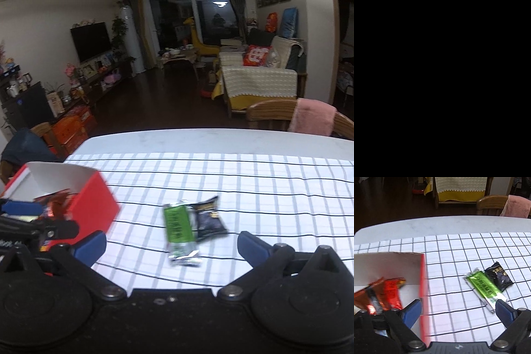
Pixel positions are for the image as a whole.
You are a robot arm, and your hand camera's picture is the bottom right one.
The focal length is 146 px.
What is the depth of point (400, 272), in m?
0.29
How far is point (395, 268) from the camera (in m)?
0.28
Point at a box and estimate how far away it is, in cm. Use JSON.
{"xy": [423, 277], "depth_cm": 24.2}
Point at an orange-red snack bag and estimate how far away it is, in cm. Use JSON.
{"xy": [380, 294], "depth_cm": 22.7}
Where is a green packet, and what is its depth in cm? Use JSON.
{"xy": [484, 286], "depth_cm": 33.6}
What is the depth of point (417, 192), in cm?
218.4
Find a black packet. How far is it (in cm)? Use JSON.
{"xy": [499, 276], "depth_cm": 34.7}
